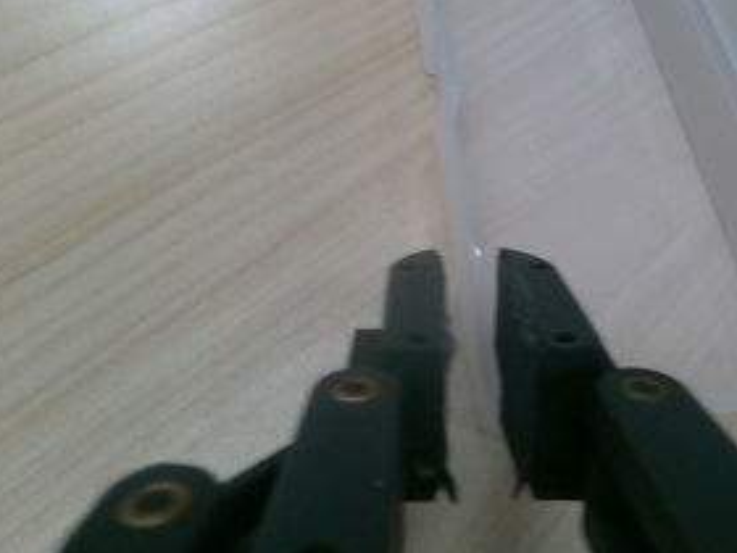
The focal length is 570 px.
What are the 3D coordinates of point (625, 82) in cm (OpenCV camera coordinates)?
(7.2, -5.4, 15.4)

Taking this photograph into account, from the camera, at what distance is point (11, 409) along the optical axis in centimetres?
11.4

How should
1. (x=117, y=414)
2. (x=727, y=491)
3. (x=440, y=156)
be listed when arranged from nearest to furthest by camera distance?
(x=727, y=491) < (x=117, y=414) < (x=440, y=156)

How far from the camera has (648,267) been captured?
13.0 centimetres

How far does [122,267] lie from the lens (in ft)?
0.415

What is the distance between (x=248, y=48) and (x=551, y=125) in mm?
83

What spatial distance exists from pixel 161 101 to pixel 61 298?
5.5 cm

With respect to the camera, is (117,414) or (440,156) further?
(440,156)

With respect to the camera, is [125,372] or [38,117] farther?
[38,117]

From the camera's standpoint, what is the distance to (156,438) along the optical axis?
11.2cm

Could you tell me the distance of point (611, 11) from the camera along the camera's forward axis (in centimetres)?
16.6

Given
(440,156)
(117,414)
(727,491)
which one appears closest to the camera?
(727,491)

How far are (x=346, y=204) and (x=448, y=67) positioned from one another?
0.052m

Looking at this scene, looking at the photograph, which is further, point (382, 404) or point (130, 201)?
point (130, 201)

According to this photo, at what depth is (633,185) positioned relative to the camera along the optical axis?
0.139 metres

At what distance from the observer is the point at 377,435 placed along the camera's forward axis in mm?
64

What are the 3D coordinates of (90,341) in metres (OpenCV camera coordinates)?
(-0.056, 0.013, 0.120)

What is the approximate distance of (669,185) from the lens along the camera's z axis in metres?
0.140

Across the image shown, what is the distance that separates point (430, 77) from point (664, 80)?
6.8 cm

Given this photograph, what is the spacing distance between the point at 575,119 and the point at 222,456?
0.118 meters

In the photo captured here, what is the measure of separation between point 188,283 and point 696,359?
0.112 metres

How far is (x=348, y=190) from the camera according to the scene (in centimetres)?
13.6

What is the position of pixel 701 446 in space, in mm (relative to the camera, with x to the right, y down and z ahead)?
(36, 18, 59)
